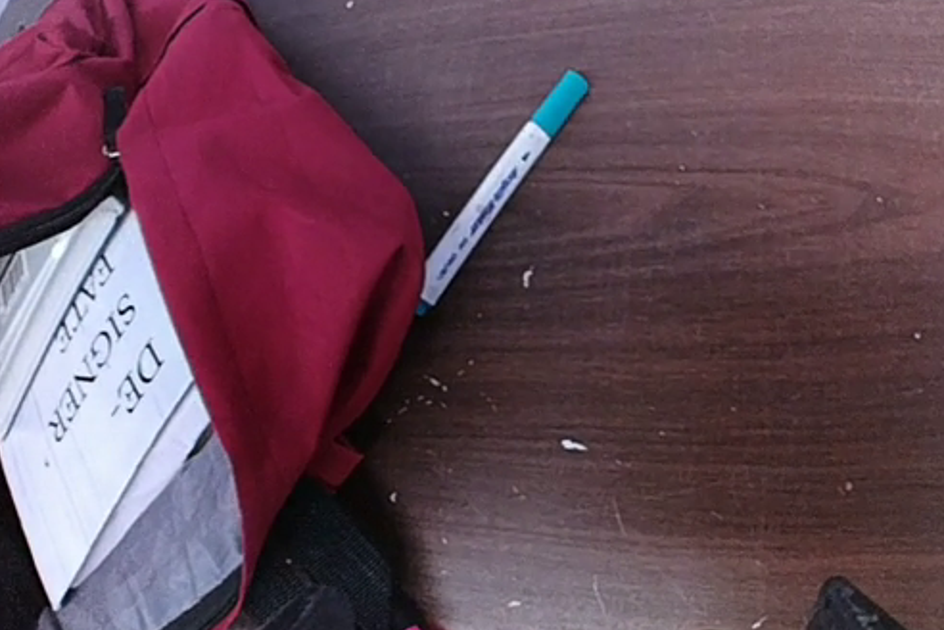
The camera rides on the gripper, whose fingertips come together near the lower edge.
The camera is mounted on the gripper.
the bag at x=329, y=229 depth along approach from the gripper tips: 0.127 m.
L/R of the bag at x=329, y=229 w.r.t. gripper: Left.
